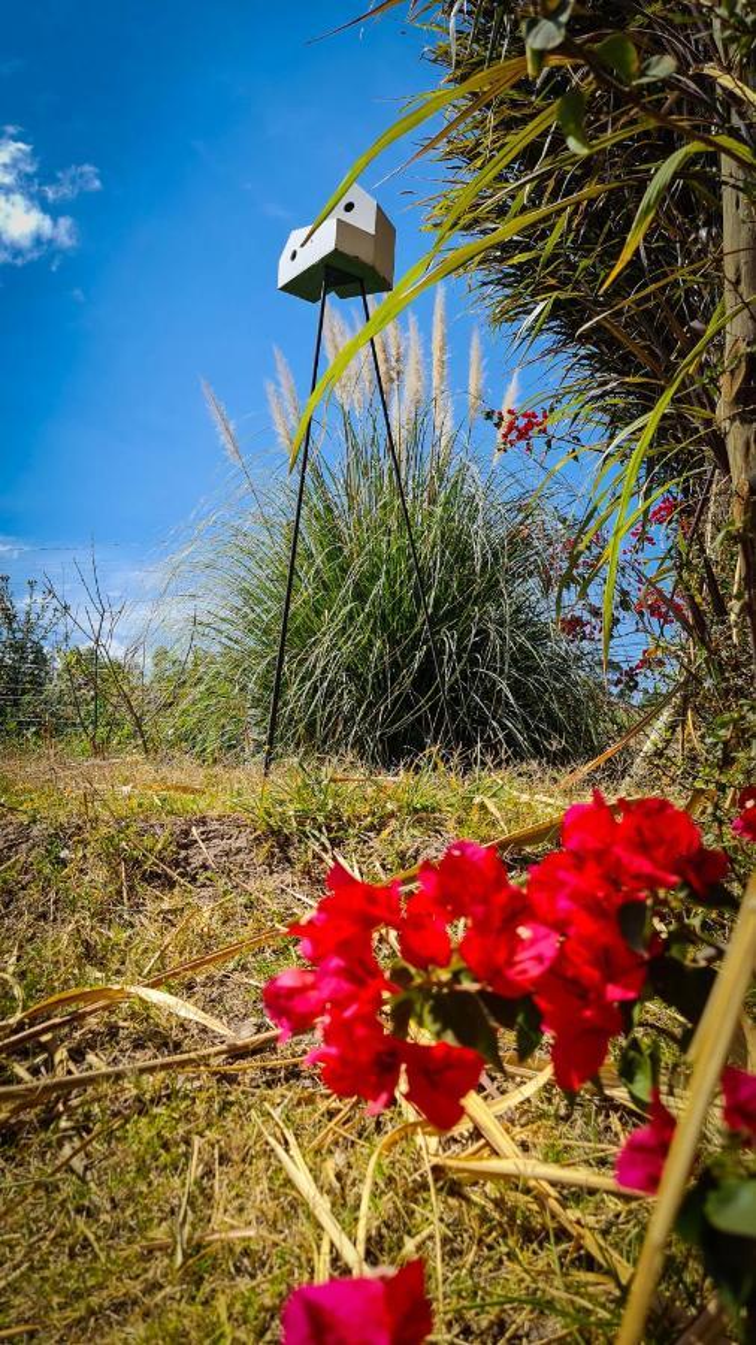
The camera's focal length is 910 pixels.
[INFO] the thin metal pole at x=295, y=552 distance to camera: 9.1 ft
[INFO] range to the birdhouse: 8.6 ft
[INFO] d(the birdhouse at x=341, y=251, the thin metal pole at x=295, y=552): 2.9 ft
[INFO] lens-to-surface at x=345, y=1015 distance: 2.5 ft
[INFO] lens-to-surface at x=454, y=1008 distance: 2.4 ft
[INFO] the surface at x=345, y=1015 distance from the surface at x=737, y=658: 4.4 ft
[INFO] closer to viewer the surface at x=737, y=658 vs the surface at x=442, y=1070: the surface at x=442, y=1070
